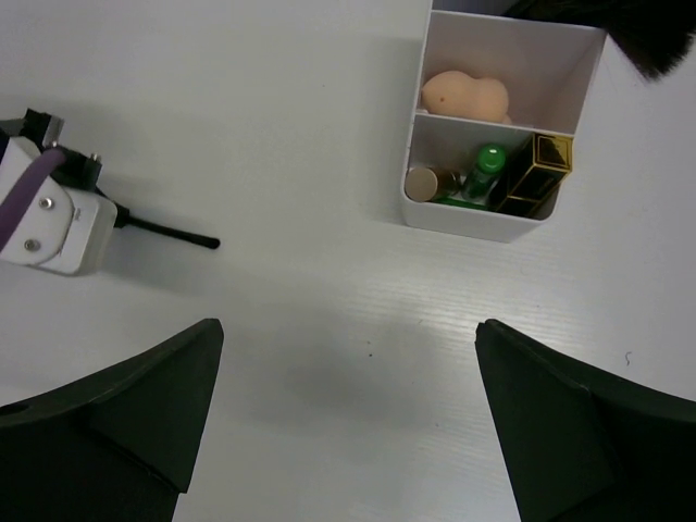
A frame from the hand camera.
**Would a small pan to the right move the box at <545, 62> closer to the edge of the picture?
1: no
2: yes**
1

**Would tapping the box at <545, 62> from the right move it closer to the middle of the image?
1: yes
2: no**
1

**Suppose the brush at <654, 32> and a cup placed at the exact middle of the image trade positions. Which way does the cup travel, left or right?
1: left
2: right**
2

